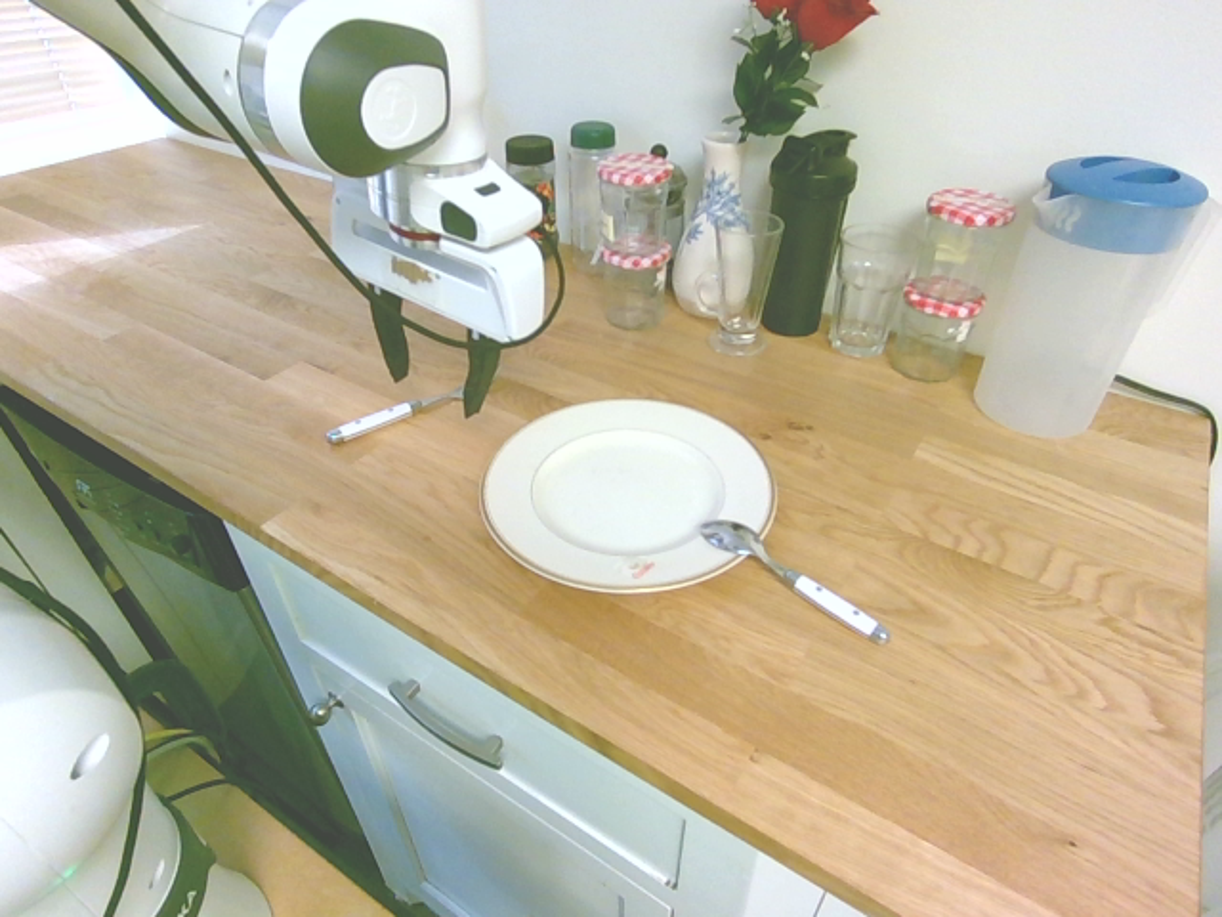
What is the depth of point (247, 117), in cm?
43.1
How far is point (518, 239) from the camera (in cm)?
54.8
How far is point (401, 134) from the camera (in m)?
0.441
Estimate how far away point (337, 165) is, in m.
0.433
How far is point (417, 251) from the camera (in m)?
0.583
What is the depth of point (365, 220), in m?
0.598
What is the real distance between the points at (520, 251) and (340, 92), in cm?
16.7
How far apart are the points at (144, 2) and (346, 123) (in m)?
0.126
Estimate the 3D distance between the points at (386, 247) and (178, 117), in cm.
16.5
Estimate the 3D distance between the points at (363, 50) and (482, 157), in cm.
13.9
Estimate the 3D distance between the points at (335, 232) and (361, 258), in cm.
3.2
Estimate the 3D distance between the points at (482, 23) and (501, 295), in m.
0.173
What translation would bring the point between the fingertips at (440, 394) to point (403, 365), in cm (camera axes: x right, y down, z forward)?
-3.4, -2.6, 0.4
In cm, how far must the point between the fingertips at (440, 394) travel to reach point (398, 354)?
5.0
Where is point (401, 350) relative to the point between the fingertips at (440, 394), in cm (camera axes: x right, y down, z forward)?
-3.2, -3.9, -0.7
